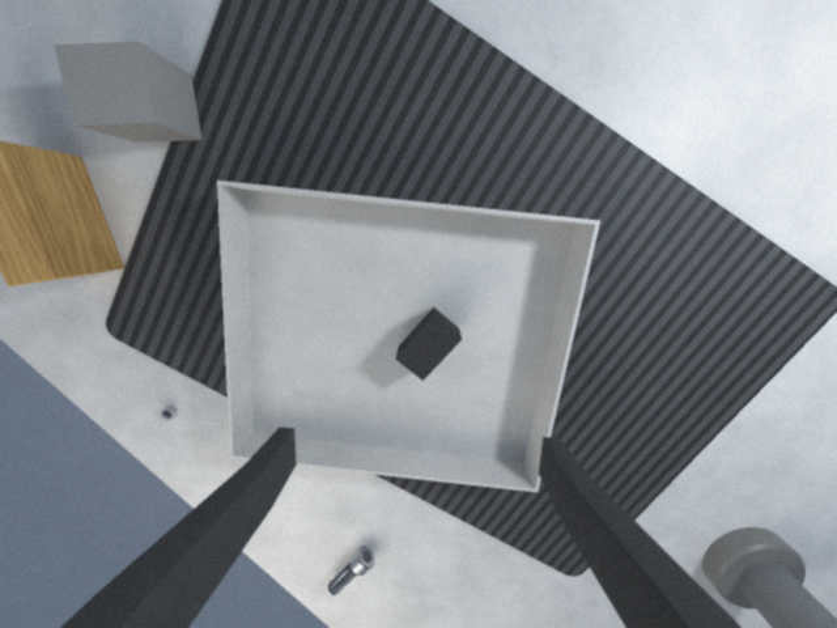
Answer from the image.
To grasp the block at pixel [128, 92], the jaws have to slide left.
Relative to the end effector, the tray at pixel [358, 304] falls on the left.
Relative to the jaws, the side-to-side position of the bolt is 7.1 cm left.
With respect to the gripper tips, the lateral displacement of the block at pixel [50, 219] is 28.8 cm left.
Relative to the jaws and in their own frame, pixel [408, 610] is 1.5 cm left, 36.5 cm down and 20.5 cm forward.
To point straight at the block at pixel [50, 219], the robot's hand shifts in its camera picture up.
